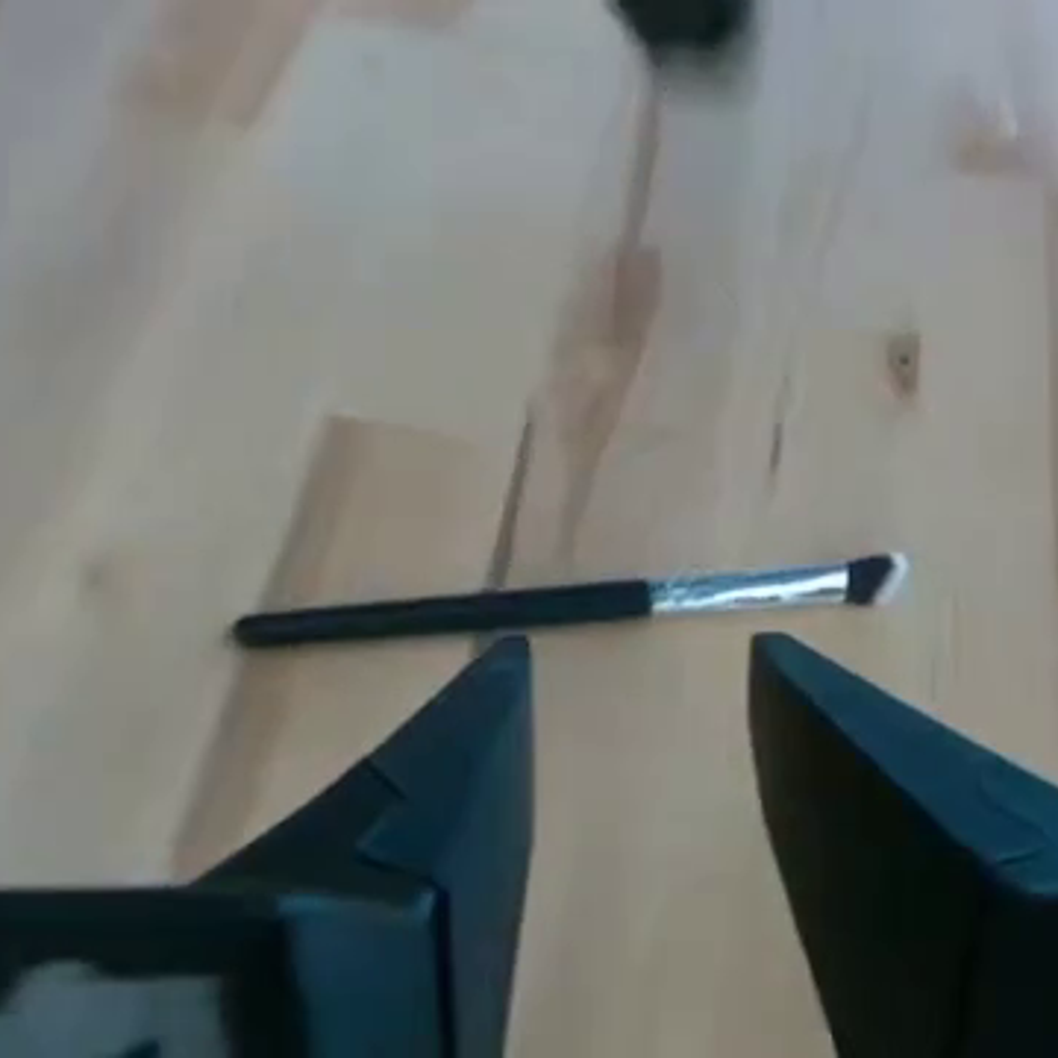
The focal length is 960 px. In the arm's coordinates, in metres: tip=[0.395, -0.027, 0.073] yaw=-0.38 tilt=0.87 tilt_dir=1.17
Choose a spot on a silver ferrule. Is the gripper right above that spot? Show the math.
Silver ferrule: at (812, 586)
Spot straight below the gripper: (612, 832)
Gap right in the picture ≈ 0.044 m
Gap up in the picture ≈ 0.051 m
Picture right, in the arm's axes = (cos(yaw), sin(yaw)) = (cos(-0.38), sin(-0.38)) = (0.929, -0.371)
Picture up, in the arm's axes = (-sin(yaw), cos(yaw)) = (0.371, 0.929)
Move = gap right × picture right + gap up × picture up = 0.044 × (0.929, -0.371) + 0.051 × (0.371, 0.929) = (0.060, 0.031) m
Target = tip + move = (0.395, -0.027) + (0.060, 0.031) = (0.455, 0.004) m
Length of the move = √(0.060² + 0.031²) = 0.068 m
Lined up (within 0.02 m)? 0.068 ≥ 0.02, so no
